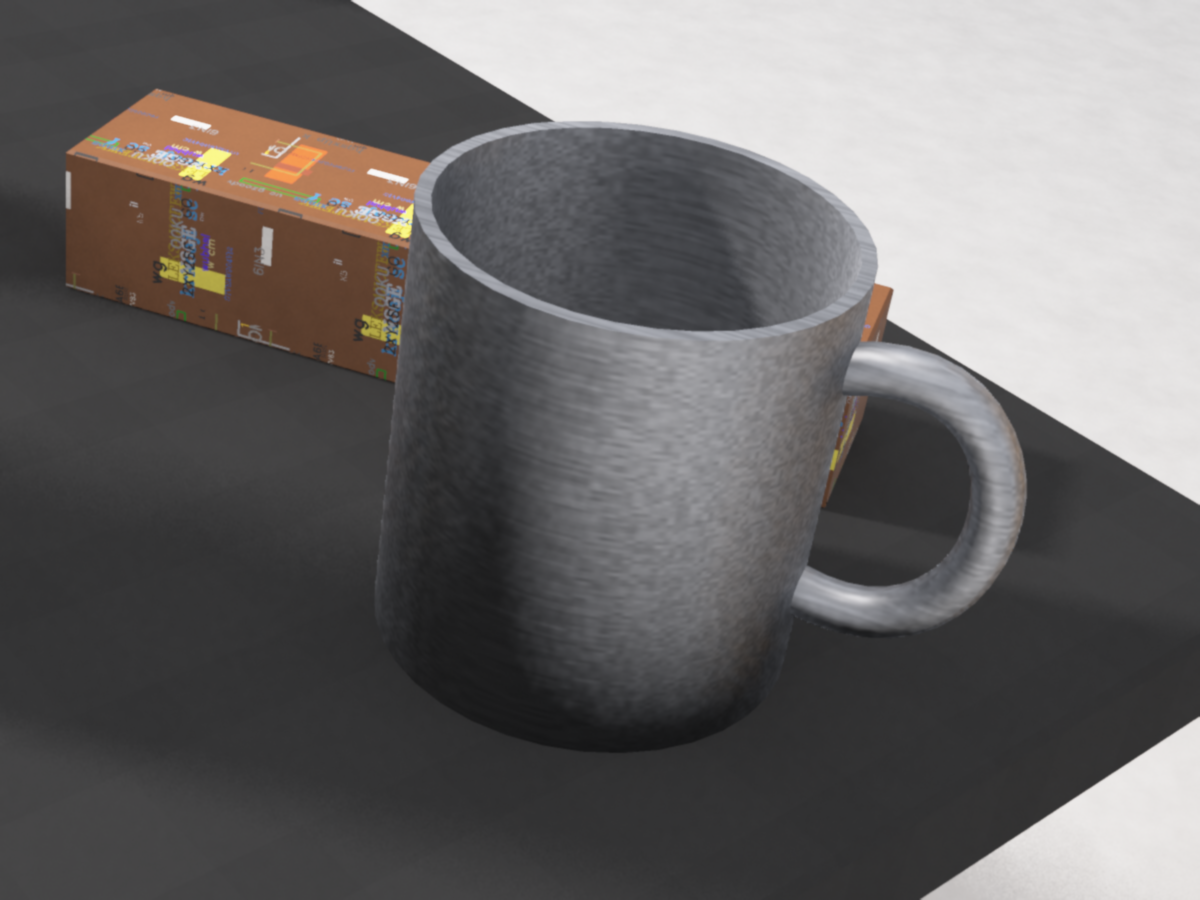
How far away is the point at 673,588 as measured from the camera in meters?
0.37

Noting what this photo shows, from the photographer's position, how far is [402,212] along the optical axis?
0.48 m

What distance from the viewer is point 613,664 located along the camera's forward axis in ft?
1.23

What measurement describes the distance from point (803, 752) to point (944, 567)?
4.5cm

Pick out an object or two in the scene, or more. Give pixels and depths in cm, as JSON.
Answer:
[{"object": "mug", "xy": [639, 456], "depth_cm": 34.9}]

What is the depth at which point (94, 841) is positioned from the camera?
13.70 inches

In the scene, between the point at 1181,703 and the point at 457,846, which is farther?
the point at 1181,703

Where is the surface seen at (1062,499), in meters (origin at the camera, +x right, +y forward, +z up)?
(0.108, 0.482, -0.012)

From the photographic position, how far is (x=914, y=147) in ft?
9.53

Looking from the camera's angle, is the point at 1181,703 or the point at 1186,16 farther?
the point at 1186,16

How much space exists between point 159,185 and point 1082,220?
7.979 feet

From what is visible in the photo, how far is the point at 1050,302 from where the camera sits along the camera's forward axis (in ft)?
8.39

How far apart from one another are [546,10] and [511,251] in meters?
2.81

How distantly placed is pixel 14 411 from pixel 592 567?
159 mm

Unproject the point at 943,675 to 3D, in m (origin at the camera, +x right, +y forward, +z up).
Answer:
(0.070, 0.419, -0.046)

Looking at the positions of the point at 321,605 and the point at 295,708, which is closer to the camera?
the point at 295,708

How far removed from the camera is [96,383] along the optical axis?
0.47 m

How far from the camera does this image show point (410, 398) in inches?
14.66
